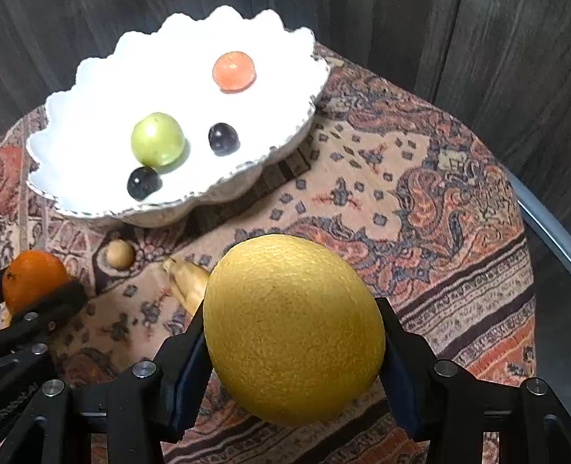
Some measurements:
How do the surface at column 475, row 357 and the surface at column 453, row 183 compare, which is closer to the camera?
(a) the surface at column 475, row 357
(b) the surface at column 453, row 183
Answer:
a
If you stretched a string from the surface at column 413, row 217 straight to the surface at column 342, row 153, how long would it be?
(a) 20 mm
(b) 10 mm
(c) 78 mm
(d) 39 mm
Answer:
c
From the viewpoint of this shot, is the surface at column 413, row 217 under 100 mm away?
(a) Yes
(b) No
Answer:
b
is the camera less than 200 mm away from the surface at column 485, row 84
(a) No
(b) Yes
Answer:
a
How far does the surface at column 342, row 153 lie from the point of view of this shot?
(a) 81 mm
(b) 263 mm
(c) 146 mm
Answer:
b
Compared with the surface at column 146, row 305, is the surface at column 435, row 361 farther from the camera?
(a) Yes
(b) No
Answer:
b
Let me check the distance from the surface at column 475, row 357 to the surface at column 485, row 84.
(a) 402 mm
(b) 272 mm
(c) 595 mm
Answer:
b
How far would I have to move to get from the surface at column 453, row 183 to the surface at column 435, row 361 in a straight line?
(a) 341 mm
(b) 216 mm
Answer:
b
